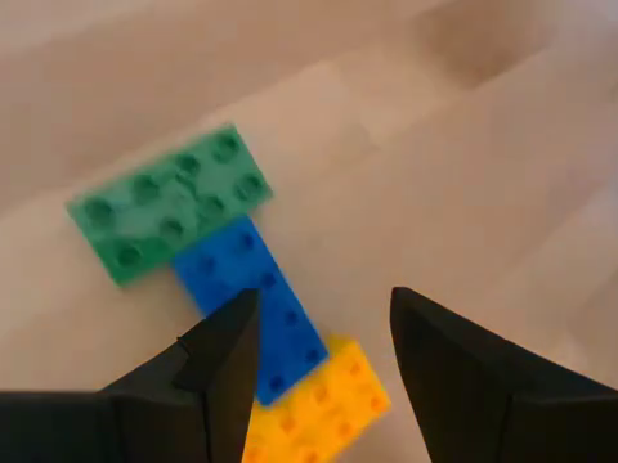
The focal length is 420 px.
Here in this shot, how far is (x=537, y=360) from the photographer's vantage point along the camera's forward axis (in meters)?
0.067

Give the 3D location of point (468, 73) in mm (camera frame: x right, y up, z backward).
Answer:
(86, 86, -233)

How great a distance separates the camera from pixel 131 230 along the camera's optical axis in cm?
13.9

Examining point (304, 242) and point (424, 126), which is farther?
point (424, 126)

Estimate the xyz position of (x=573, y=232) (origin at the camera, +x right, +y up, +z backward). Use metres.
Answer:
(0.160, 0.000, -0.262)

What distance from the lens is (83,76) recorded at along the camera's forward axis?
0.156 m

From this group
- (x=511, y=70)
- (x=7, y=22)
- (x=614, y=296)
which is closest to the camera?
(x=7, y=22)

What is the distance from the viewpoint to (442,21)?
0.748ft

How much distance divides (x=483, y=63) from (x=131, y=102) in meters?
0.189

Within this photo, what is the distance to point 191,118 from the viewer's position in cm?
17.2

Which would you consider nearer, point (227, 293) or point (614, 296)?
point (227, 293)

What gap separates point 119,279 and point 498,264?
19.5cm

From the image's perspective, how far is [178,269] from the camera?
0.145m

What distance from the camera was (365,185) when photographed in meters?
0.201

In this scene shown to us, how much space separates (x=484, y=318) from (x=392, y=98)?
12.6 cm

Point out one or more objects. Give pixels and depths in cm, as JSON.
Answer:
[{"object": "green block", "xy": [169, 203], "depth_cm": 14.5}, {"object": "yellow block", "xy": [321, 410], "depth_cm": 15.9}, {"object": "blue block", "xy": [285, 328], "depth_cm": 15.3}]

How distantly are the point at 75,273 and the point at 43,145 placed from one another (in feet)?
0.160

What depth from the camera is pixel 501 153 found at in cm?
24.0
